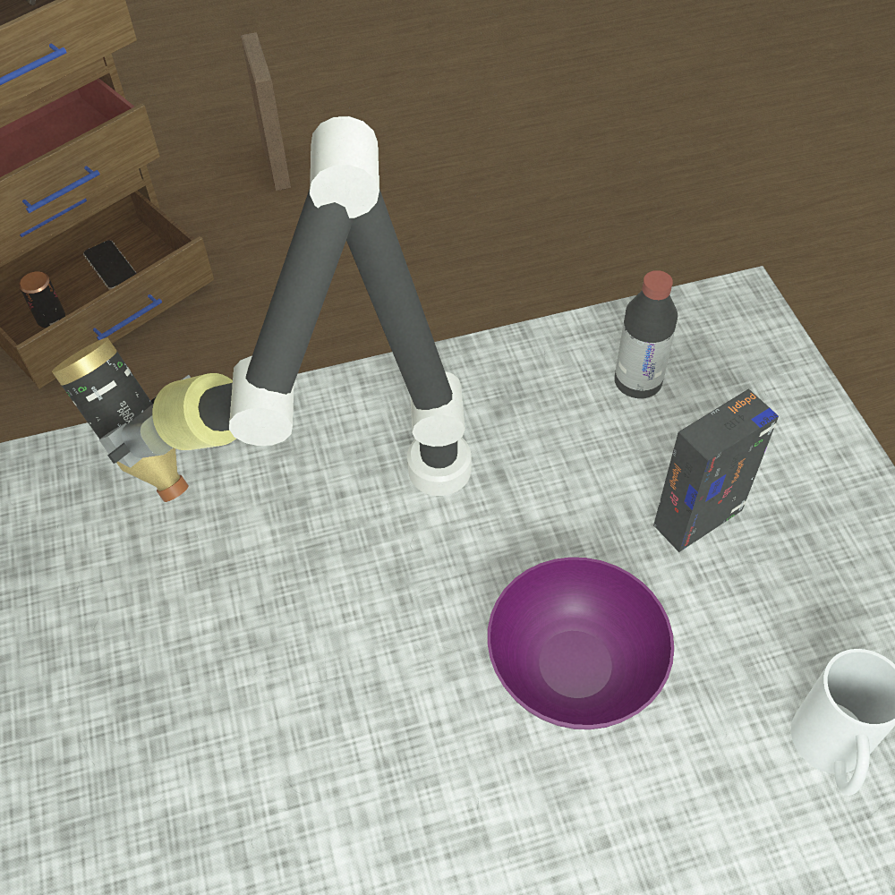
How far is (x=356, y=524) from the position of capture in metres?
1.127

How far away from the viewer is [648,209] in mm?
2633

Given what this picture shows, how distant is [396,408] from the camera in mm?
1217

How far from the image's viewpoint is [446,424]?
104.8 cm

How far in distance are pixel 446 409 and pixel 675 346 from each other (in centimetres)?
36.2

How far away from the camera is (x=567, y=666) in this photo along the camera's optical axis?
102.4 centimetres

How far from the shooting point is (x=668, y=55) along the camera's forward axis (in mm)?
3005

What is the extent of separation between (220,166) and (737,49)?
149.2 cm

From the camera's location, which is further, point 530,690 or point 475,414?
point 475,414

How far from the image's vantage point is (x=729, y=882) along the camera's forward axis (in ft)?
2.984

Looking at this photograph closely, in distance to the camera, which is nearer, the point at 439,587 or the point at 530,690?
the point at 530,690

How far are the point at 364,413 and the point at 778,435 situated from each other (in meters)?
0.466

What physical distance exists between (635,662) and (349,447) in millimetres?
396

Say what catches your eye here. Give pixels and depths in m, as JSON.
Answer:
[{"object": "mug", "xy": [839, 733], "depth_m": 0.899}, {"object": "bottle", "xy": [115, 407], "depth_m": 1.028}]

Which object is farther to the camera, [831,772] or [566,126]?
[566,126]

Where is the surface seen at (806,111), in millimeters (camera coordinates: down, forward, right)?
(-903, 2846, 966)

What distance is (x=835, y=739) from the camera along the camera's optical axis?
910 millimetres

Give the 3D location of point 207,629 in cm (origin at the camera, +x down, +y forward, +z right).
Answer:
(18.2, 105.8, -24.0)
